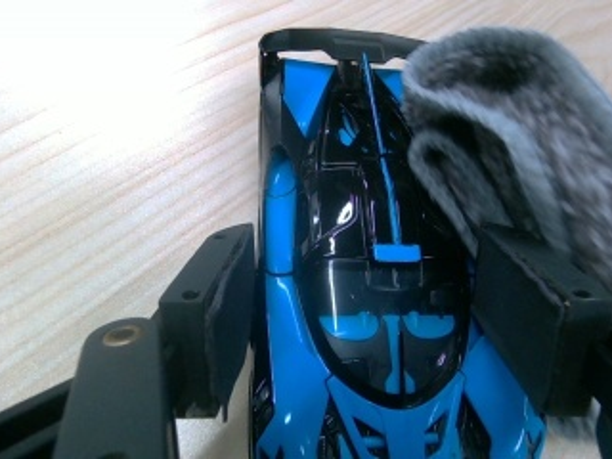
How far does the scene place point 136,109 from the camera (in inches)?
6.30

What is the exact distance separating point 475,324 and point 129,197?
0.113m

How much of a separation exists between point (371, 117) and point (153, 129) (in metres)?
0.088

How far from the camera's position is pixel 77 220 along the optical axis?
134 millimetres

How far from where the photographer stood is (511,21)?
0.217 m

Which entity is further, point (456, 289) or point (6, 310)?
point (6, 310)

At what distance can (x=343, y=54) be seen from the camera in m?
0.130

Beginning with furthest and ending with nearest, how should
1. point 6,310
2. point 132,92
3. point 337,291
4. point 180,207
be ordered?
point 132,92
point 180,207
point 6,310
point 337,291

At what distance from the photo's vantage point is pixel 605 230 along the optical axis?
0.254 feet

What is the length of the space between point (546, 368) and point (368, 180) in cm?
5.3

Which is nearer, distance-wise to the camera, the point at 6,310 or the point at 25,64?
the point at 6,310

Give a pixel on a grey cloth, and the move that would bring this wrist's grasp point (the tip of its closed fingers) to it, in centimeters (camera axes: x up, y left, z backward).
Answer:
(542, 182), offset (1.6, -2.9, 3.7)

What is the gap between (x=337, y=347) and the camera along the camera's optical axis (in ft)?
0.264

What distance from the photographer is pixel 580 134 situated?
7.9cm

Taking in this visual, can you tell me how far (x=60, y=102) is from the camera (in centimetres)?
15.9

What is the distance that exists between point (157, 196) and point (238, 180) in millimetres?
27

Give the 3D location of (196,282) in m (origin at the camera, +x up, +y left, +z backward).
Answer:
(-0.009, 0.019, -0.074)

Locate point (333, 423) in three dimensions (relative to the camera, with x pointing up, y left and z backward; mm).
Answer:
(-35, -5, -73)
